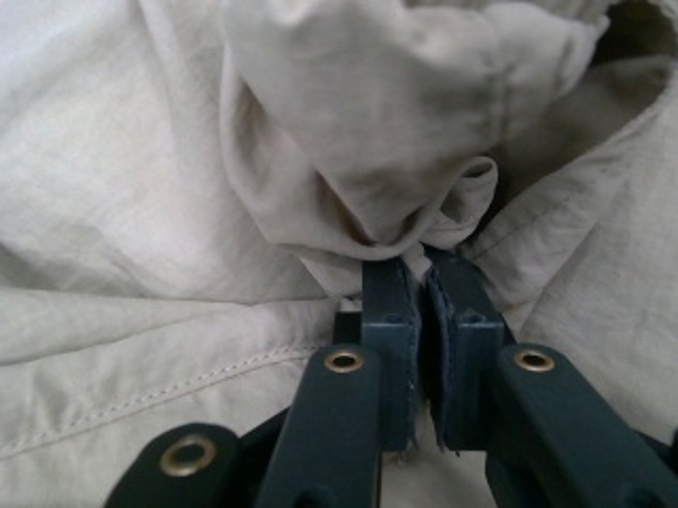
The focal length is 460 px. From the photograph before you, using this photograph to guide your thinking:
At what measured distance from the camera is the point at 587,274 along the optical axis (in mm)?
116

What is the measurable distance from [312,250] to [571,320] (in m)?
0.069

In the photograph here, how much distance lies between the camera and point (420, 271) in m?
0.099

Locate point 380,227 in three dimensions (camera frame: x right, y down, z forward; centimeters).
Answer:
(0.8, -0.5, 9.2)

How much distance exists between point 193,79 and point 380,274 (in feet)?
0.269

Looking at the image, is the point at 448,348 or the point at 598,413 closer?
the point at 598,413

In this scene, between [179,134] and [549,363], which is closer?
[549,363]

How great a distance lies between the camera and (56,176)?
149mm

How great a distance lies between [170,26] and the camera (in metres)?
0.131

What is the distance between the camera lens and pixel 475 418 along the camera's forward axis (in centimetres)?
7.9

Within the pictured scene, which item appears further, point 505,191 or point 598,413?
point 505,191

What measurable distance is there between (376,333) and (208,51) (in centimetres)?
9.6

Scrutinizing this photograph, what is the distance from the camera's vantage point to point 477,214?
0.103m

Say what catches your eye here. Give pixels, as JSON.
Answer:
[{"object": "trousers", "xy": [382, 117]}]

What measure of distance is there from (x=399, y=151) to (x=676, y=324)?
0.242 feet

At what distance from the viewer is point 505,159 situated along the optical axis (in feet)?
0.356

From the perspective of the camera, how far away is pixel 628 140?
9.2 centimetres

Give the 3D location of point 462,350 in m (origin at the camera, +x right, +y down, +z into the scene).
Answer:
(0.021, 0.017, 0.078)
